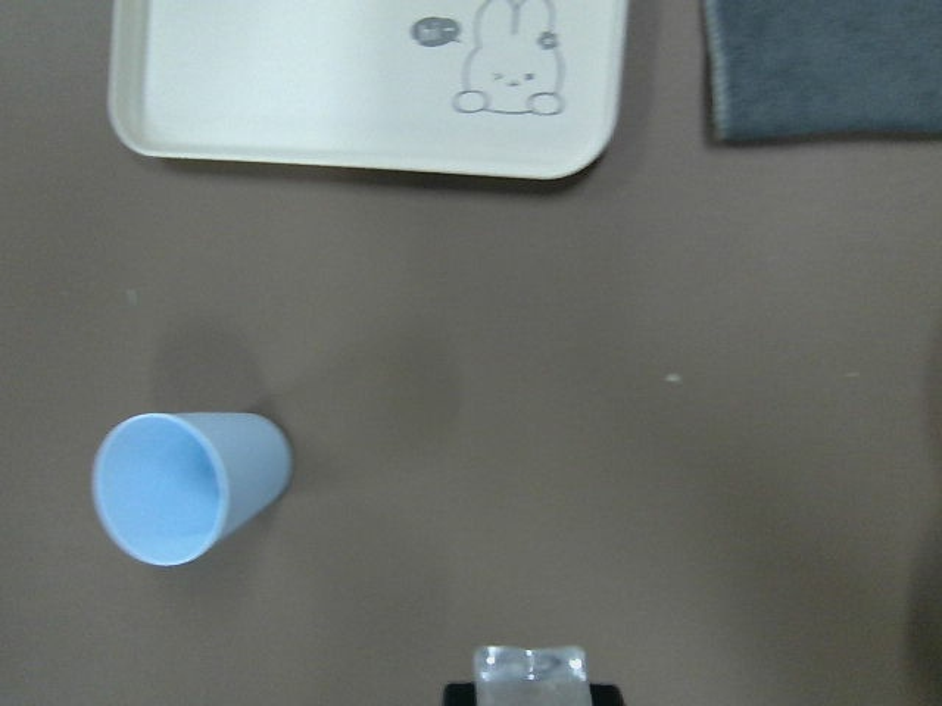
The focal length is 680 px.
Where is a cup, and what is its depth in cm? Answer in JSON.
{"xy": [178, 478], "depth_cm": 39.2}
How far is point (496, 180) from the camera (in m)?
0.372
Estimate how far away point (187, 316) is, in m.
0.425
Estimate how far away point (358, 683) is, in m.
0.403
